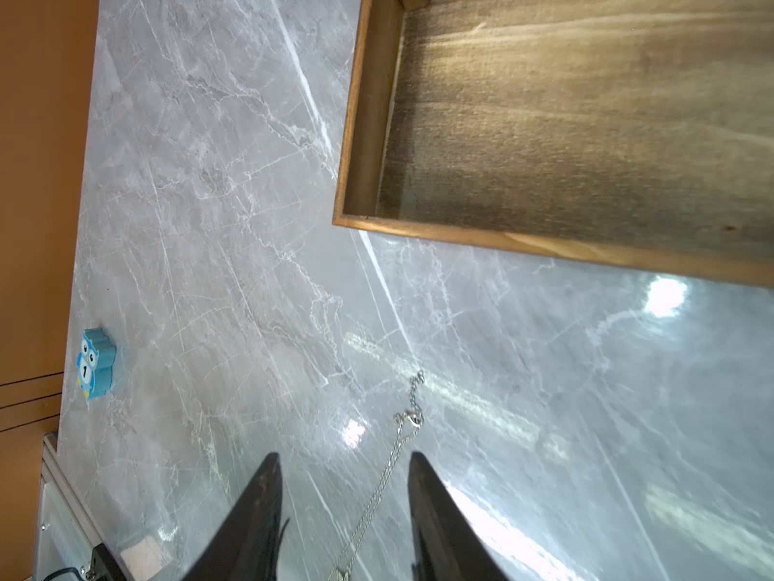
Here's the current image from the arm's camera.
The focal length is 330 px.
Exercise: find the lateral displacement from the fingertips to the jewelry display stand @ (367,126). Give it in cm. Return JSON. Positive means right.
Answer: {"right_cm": 1.1}
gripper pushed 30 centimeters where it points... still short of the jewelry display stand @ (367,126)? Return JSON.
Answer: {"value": false}
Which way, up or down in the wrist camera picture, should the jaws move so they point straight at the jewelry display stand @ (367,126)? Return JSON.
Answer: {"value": "up"}
